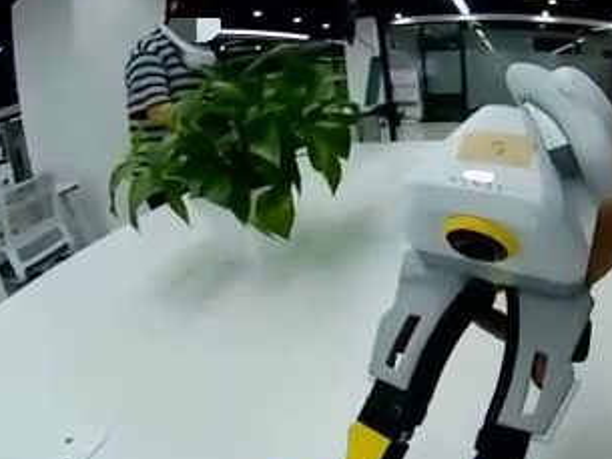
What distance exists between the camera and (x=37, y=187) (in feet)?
7.753

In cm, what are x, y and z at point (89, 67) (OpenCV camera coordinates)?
(-162.2, -124.4, 268.6)

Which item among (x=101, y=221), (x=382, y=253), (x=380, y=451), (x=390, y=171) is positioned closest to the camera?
(x=380, y=451)

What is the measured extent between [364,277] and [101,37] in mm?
3122

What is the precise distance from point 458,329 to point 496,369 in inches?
9.08

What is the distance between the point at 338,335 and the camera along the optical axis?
0.467 meters

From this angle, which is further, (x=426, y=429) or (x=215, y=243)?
(x=215, y=243)

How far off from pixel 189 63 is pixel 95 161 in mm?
1821

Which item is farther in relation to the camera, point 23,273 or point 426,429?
point 23,273

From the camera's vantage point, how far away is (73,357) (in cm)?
50.9

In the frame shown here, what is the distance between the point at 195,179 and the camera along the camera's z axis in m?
0.585

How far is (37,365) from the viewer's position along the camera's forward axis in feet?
1.643

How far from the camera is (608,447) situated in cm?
23.9

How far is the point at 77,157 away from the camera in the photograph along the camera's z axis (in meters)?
2.795

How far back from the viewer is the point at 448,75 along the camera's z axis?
548.7 cm

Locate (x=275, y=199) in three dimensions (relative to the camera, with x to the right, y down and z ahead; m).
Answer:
(-0.043, -0.043, 0.600)

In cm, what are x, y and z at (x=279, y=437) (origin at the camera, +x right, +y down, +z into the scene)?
(-2.7, 17.6, 33.1)

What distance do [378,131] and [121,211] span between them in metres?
1.931

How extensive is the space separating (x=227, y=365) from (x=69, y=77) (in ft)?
10.158

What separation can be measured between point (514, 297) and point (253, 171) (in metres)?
0.473

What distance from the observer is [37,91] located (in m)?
2.716

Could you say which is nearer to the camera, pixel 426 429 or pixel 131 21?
pixel 426 429

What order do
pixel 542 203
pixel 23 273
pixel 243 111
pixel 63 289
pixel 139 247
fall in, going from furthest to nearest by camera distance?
pixel 23 273 → pixel 139 247 → pixel 63 289 → pixel 243 111 → pixel 542 203
